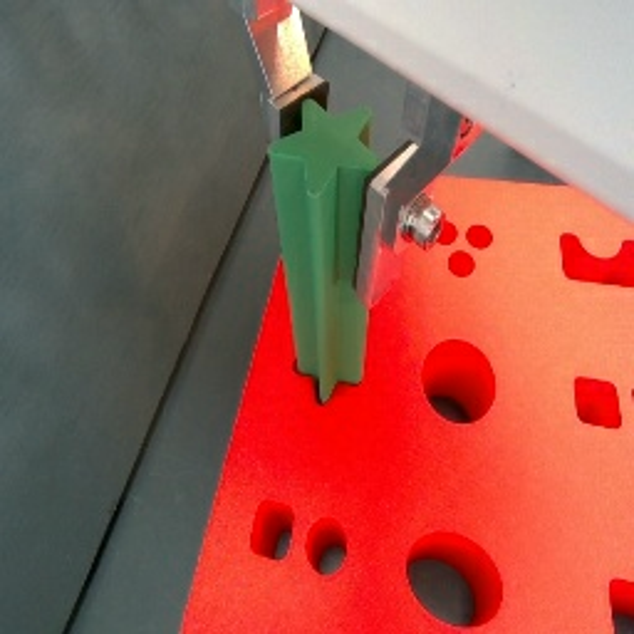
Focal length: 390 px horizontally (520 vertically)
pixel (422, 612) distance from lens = 152 mm
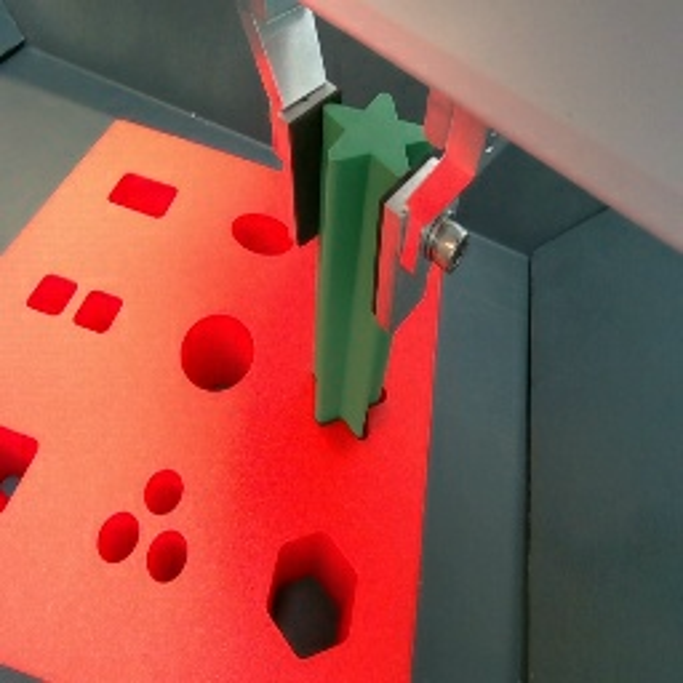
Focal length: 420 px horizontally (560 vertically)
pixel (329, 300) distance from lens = 154 mm
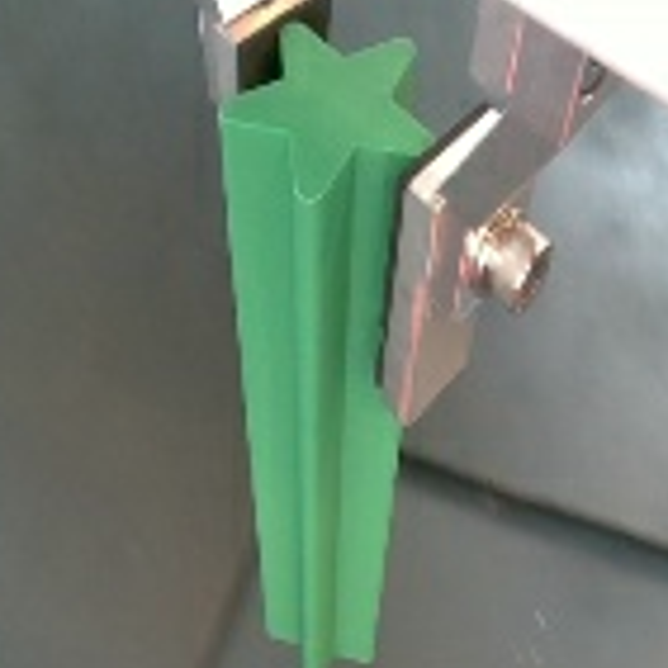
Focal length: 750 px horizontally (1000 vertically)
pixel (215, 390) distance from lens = 343 mm
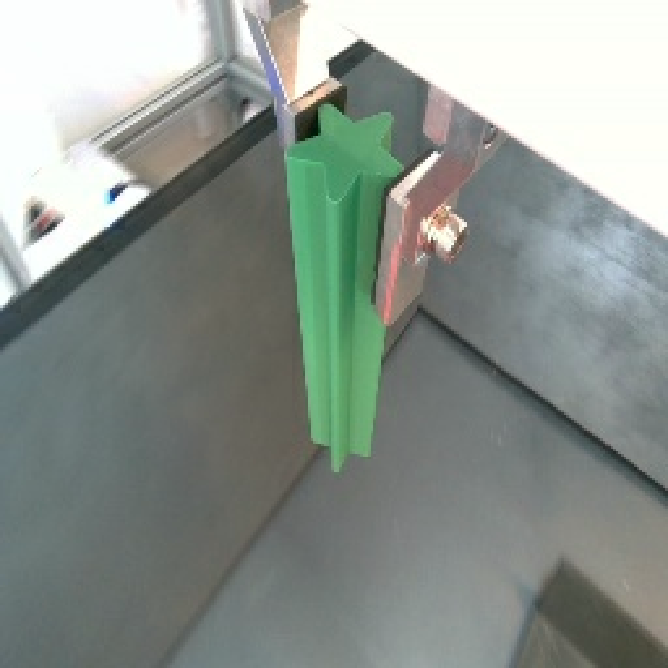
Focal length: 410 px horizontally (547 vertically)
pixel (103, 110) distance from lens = 687 mm
